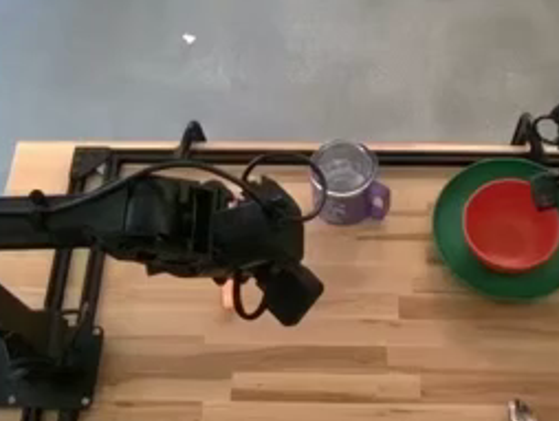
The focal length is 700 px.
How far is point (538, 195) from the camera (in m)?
1.049
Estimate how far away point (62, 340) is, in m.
0.930
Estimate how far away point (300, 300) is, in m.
0.749
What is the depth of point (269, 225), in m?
0.636
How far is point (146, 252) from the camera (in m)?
0.616
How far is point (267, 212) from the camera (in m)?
0.632
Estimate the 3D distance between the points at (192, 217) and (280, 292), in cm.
14.2
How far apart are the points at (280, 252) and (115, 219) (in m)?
0.148
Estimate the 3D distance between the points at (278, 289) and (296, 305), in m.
0.027
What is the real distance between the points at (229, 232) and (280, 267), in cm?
13.2
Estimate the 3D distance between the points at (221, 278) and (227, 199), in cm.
10.5
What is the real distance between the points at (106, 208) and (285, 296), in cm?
21.4
